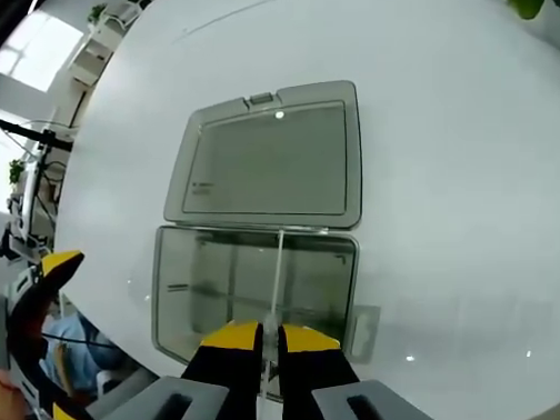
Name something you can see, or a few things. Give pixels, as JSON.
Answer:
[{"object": "divider", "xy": [277, 280]}]

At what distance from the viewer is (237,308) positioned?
188 mm

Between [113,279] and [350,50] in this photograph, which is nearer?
[350,50]

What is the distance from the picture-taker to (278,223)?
15.6cm

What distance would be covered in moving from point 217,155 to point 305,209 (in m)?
0.097

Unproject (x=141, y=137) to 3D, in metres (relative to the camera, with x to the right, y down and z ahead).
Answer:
(-0.210, -0.114, 0.304)

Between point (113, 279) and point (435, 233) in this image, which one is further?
point (113, 279)

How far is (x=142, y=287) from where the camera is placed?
24.3 centimetres

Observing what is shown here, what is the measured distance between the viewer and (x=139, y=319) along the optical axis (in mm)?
238

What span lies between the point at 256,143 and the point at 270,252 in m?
0.089

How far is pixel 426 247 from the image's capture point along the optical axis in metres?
0.143

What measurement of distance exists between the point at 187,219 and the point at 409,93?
22.3 centimetres

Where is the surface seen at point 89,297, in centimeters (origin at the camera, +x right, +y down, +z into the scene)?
(-35.3, 15.9, 30.7)

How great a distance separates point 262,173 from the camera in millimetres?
177

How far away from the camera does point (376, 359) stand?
138 millimetres

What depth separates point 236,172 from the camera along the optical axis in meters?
0.186

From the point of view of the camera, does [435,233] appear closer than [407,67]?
Yes

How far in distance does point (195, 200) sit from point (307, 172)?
0.098 meters
